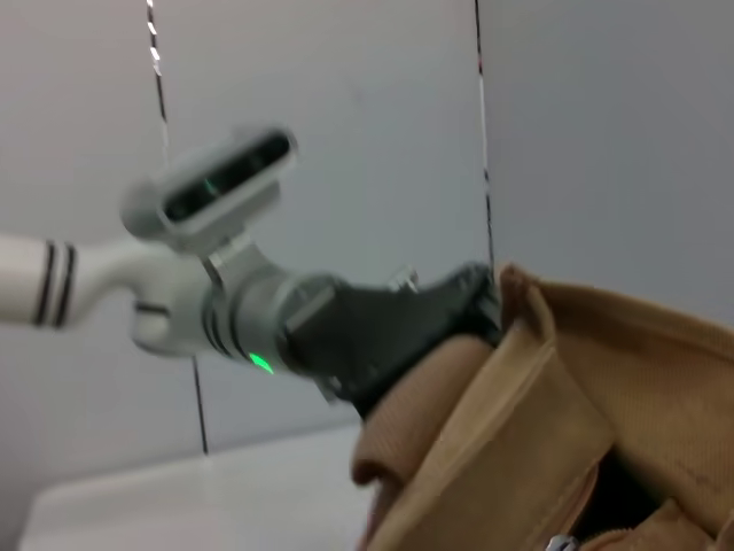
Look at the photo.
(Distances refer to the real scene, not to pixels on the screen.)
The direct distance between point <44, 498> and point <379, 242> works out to 0.48 m.
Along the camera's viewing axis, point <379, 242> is 0.88 m out.
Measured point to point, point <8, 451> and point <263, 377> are 0.29 m apart.
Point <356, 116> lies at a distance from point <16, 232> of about 0.41 m.
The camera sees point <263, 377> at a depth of 0.86 m.
